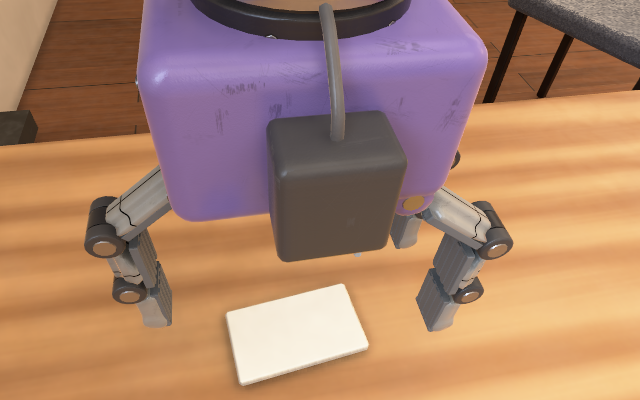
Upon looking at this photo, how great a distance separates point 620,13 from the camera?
3.924 ft

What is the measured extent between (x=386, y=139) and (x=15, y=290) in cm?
29.3

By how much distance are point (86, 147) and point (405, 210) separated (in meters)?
0.332

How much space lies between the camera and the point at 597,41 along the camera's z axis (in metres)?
1.160

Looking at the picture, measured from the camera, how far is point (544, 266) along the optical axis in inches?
13.17

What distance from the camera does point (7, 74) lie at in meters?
1.557

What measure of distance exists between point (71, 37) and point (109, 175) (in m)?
1.903

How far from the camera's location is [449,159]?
142 mm

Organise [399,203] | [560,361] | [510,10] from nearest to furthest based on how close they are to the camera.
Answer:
[399,203] < [560,361] < [510,10]

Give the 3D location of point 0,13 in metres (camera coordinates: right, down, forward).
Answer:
(-1.074, -0.627, 1.559)

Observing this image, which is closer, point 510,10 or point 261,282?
point 261,282

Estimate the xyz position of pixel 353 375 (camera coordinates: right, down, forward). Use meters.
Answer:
(0.020, 0.103, 0.273)

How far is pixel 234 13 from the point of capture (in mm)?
111

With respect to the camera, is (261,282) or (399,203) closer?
(399,203)

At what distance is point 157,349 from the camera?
278 mm

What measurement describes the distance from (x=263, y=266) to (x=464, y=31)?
0.234m

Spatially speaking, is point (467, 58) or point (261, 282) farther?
point (261, 282)

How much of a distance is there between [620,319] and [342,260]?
188 mm

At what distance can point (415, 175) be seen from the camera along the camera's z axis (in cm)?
14.3

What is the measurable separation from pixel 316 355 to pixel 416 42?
20.8 centimetres

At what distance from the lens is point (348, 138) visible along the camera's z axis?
111 millimetres

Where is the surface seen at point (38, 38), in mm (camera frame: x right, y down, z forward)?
(-1133, -650, 1866)

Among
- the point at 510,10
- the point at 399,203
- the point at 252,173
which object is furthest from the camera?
the point at 510,10
